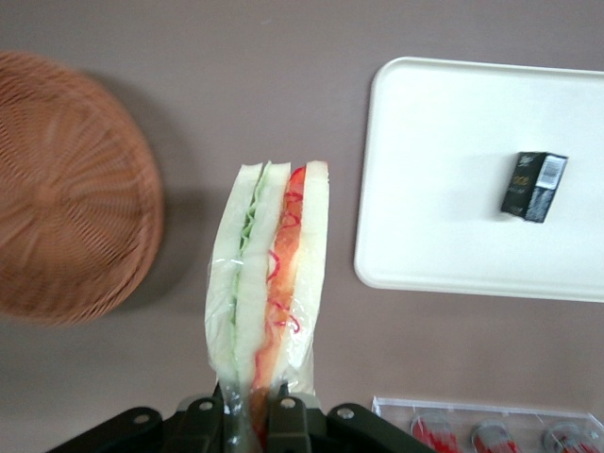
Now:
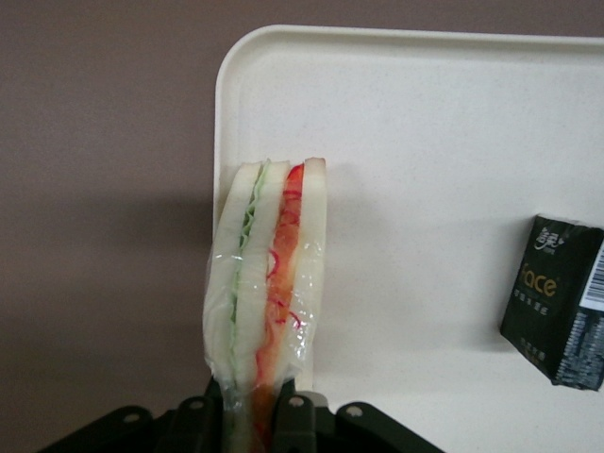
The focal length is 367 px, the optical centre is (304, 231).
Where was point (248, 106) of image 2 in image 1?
[384, 96]
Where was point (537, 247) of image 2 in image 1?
[519, 165]
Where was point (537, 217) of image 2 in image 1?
[520, 152]
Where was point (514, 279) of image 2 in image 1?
[509, 182]
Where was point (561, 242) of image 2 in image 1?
[531, 160]
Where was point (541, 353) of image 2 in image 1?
[520, 209]
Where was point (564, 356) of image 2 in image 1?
[529, 208]
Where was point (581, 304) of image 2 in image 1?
[536, 184]
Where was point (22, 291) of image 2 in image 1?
hidden
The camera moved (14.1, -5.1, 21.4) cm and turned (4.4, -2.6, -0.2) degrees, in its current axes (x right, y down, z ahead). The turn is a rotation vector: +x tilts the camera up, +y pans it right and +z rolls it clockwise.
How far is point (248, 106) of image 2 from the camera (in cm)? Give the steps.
Match in image 1: (384, 96)
Lens distortion: small
Without the rotation = (384, 96) rotated by (-4.4, 2.6, 0.2) degrees = (400, 126)
Parallax in x = 400 - 248 = 152 px
Pixels from centre = 400 - 304 = 96 px
Depth = (focal length * move right - pixels from centre * move ahead) / parallax = (367 * 14.1 - 96 * 21.4) / 152 = (5174.7 - 2054.4) / 152 = 3120.3 / 152 = 20.5 cm
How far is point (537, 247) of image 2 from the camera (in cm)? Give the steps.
Match in image 1: (519, 165)
Lens distortion: small
Without the rotation = (519, 165) rotated by (-4.4, 2.6, 0.2) degrees = (540, 193)
Parallax in y = 193 - 247 = -54 px
Pixels from centre = 193 - 231 = -38 px
Depth = (focal length * move down - pixels from centre * move ahead) / parallax = (367 * (-5.1) - (-38) * 21.4) / (-54) = (-1871.7 - (-813.2)) / (-54) = -1058.5 / (-54) = 19.6 cm
